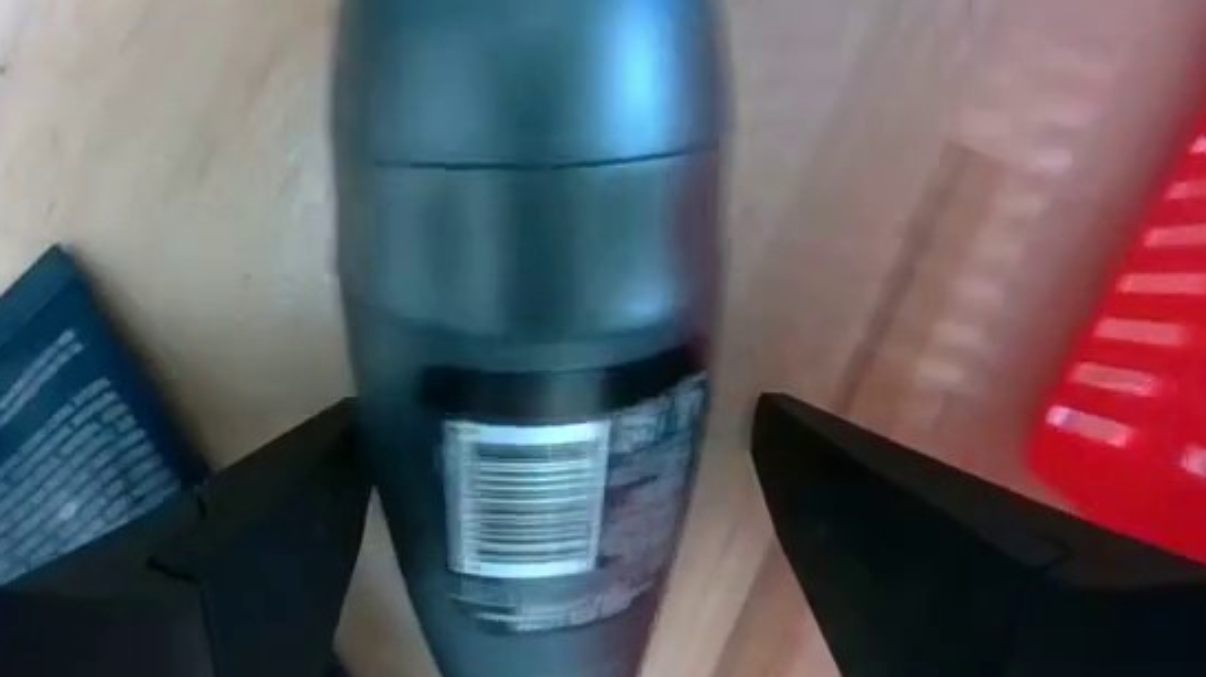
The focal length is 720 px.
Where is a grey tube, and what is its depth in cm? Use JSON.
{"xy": [528, 298], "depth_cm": 7.8}
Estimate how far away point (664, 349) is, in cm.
8.4
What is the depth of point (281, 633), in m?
0.073
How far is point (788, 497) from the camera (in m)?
0.097
